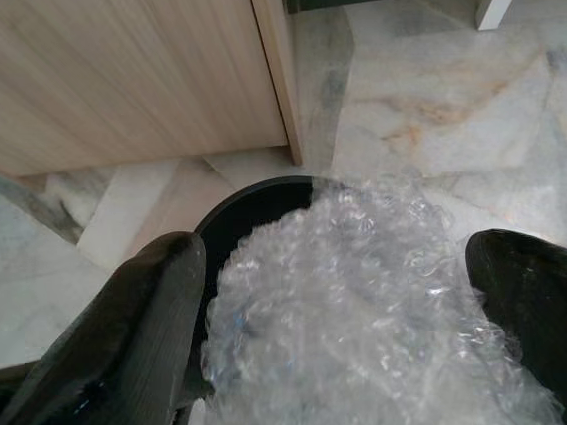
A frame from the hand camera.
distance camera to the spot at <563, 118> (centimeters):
74
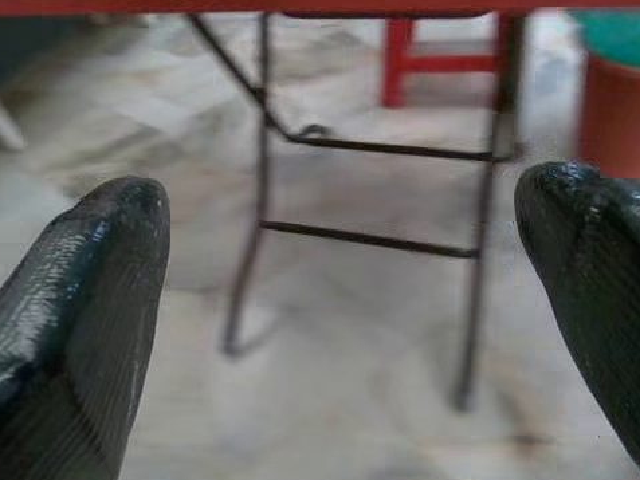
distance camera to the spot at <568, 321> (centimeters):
9
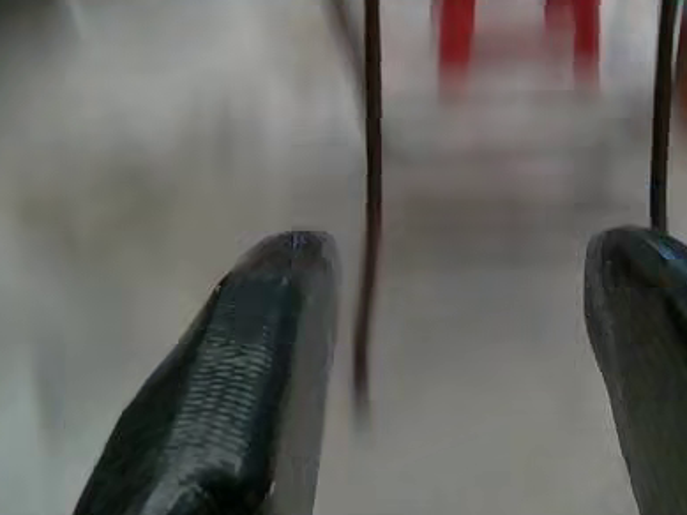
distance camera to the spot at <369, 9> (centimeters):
93
